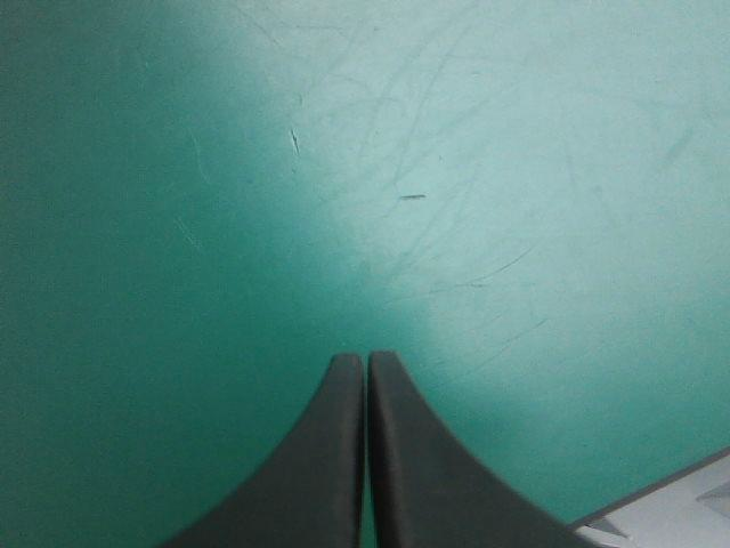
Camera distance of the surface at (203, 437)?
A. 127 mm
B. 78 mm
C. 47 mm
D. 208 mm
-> D
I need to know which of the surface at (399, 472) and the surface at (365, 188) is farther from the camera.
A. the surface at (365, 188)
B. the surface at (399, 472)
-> A
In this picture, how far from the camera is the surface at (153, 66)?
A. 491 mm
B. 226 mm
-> B
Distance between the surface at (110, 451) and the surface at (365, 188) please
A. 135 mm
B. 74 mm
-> A
